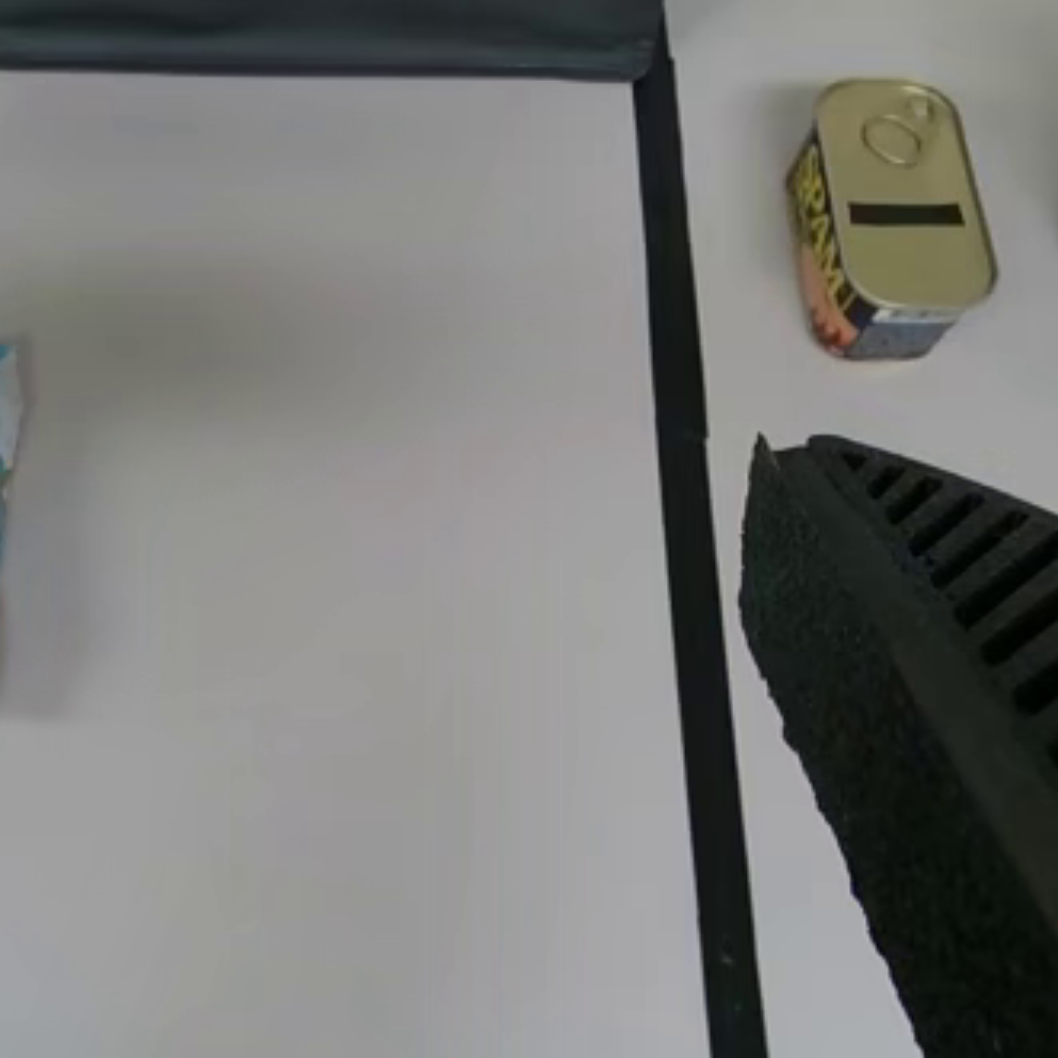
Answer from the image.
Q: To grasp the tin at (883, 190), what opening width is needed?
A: Close to 0.07 meters.
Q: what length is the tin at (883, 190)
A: Roughly 0.11 meters at its longest.
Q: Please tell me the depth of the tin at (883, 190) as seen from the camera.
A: About 0.47 meters.
